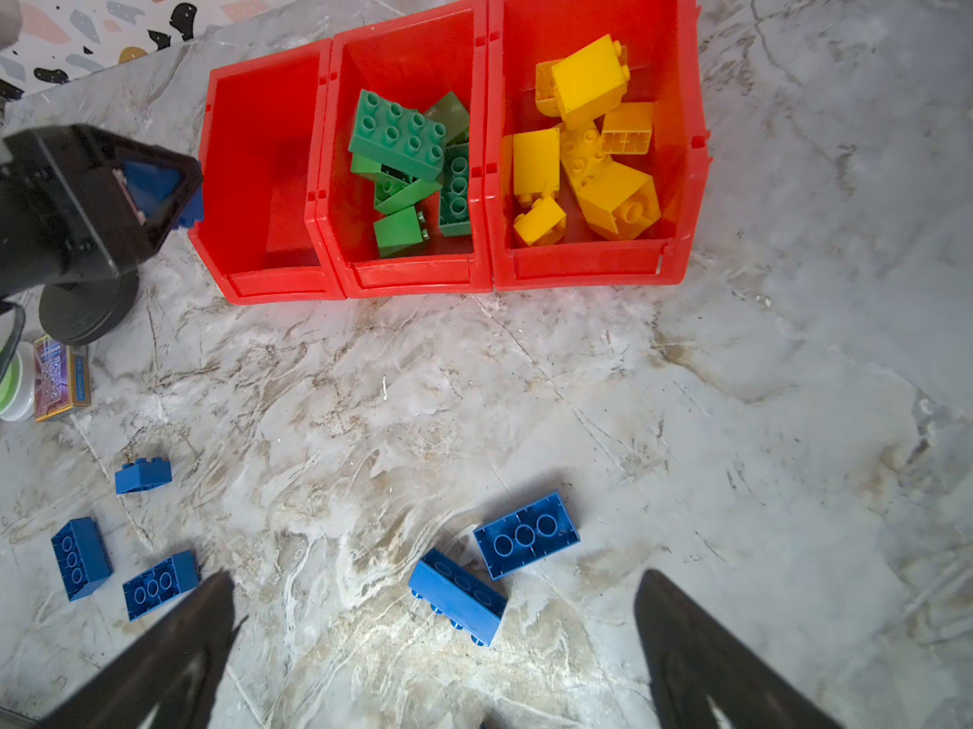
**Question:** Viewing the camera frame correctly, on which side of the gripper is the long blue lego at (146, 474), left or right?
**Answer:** left

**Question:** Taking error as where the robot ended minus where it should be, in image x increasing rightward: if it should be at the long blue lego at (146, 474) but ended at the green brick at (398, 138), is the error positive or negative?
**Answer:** positive

